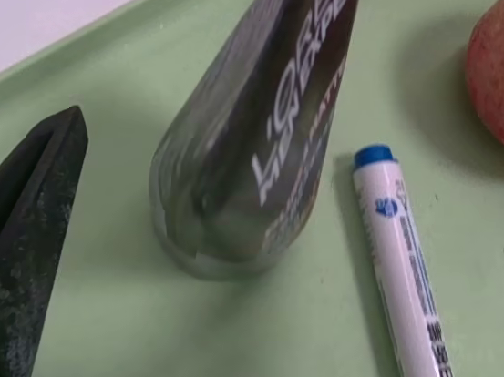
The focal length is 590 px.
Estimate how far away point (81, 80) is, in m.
0.209
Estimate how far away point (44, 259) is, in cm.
9.7
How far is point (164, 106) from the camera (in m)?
0.209
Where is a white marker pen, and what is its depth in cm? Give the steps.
Position in the image: (386, 209)
Opposite edges: (385, 310), (432, 298)
Apparent size = √((432 - 385)² + (310 - 298)²) = 49 px
True size ≈ 1.5 cm
Distance = focal length × true size / apparent size = 590 × 1.5 / 49 = 18.1 cm
